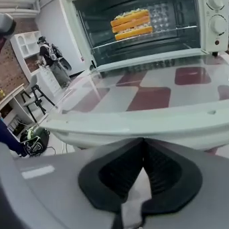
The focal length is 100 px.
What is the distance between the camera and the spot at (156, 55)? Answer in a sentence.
The camera is 21.8 centimeters from the spot at (156, 55).
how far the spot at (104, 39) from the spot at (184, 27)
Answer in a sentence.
That's roughly 23.0 centimeters.
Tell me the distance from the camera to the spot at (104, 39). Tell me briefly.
Roughly 25.2 centimeters.
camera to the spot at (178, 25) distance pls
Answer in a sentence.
The depth is 15.3 centimeters.
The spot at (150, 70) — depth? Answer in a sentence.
I'd estimate 22.7 centimeters.
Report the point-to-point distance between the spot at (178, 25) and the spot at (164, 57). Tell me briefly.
Around 9.4 centimeters, point to point.
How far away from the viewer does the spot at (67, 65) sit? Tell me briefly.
Around 313.0 centimeters.
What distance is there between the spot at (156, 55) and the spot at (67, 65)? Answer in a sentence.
I'd say 365.6 centimeters.
